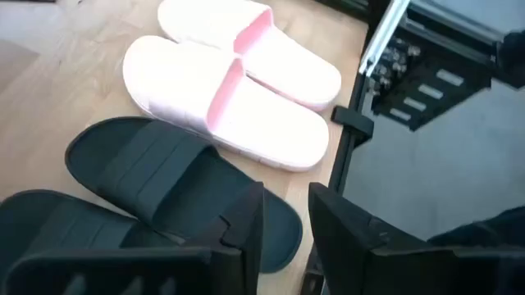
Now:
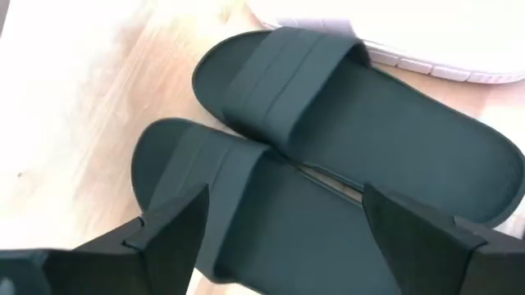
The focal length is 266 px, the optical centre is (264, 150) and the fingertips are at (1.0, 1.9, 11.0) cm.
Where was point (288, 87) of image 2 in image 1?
[155, 175]
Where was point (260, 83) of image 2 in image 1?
[133, 169]
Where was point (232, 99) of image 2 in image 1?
[107, 180]
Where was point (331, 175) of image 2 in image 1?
[185, 239]
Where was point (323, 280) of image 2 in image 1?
out of view
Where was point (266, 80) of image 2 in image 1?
[138, 168]
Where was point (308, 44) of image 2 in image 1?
[174, 143]
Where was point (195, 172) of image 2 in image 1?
[67, 245]
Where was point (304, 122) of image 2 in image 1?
[165, 202]
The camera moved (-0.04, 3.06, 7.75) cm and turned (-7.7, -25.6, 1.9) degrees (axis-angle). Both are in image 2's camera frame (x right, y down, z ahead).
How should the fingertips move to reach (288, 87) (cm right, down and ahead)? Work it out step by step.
In image 1: (155, 175)
Lens distortion: small
With the camera's turn undone = (155, 175) rotated by (7.7, 25.6, -1.9) degrees = (280, 140)
Shift in y = 140 - 87 = 53 px
Pixels from centre = 140 - 150 = -10 px
Depth = (focal length * move down - pixels from centre * move ahead) / shift = (266 * 3.06 - (-10) * 7.75) / 53 = (813.96 - (-77.5)) / 53 = 891.46 / 53 = 16.8 cm
Right of the camera = (x - centre x) * depth / focal length = (288 - 264) * 16.8 / 266 = 1.5 cm
Down from the camera = (y - centre y) * depth / focal length = (87 - 150) * 16.8 / 266 = -4.0 cm
From the fingertips = (right, down, depth) - fingertips = (1.5, -4.0, 16.8) - (1.0, 1.9, 11.0) = (0.5, -5.9, 5.8) cm
Would closing now pinch that exact spot? no
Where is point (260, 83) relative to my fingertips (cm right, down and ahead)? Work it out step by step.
In image 1: (133, 169)
Lens distortion: small
With the camera's turn undone = (133, 169) rotated by (7.7, 25.6, -1.9) degrees = (261, 135)
Shift in y = 135 - 83 = 52 px
Pixels from centre = 135 - 150 = -15 px
Depth = (focal length * move down - pixels from centre * move ahead) / shift = (266 * 3.06 - (-15) * 7.75) / 52 = (813.96 - (-116.25)) / 52 = 930.21 / 52 = 17.9 cm
Right of the camera = (x - centre x) * depth / focal length = (260 - 264) * 17.9 / 266 = -0.3 cm
Down from the camera = (y - centre y) * depth / focal length = (83 - 150) * 17.9 / 266 = -4.5 cm
From the fingertips = (right, down, depth) - fingertips = (-0.3, -4.5, 17.9) - (1.0, 1.9, 11.0) = (-1.3, -6.4, 6.9) cm
Would closing now pinch that exact spot? no
